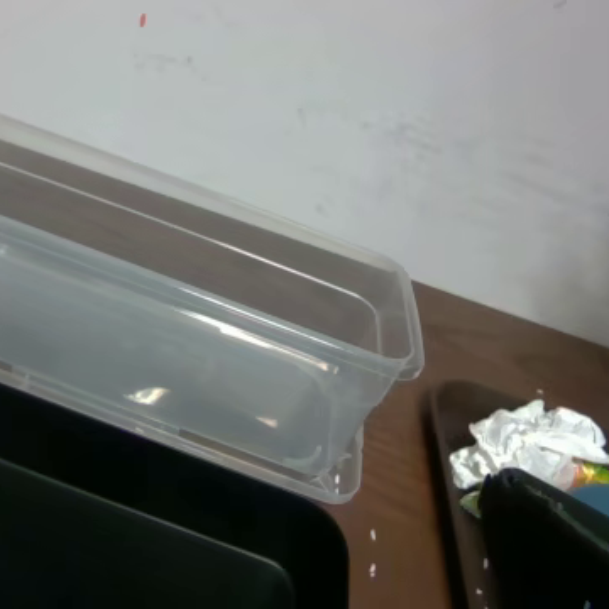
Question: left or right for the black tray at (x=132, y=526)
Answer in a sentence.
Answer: Compared with the jaws, the black tray at (x=132, y=526) is off to the left.

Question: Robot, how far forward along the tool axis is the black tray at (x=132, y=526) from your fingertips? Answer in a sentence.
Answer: Counting only the direction the gripper points, the black tray at (x=132, y=526) is ahead of the jaw tips by 0.123 meters.

